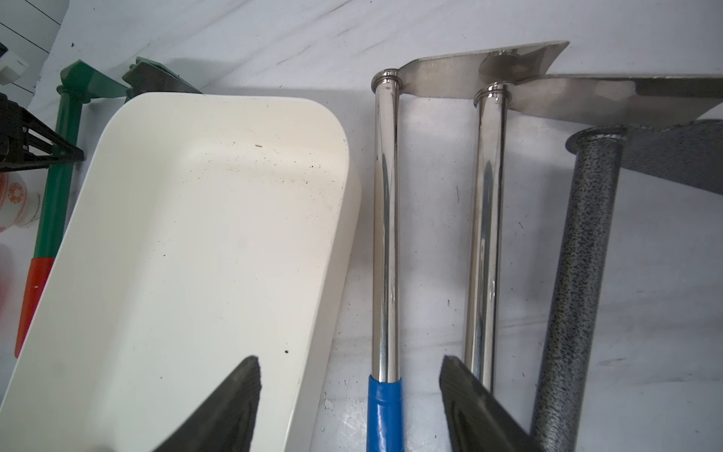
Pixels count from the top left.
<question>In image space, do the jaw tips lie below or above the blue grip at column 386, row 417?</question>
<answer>Above.</answer>
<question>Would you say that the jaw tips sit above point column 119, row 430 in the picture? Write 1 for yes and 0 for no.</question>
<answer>1.</answer>
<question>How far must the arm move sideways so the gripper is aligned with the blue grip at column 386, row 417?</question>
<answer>Right: 2.4 cm.</answer>
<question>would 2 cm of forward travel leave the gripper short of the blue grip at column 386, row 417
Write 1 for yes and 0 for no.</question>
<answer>1</answer>
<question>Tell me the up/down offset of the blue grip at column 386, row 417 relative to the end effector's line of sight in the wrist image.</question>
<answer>Down: 10.8 cm.</answer>
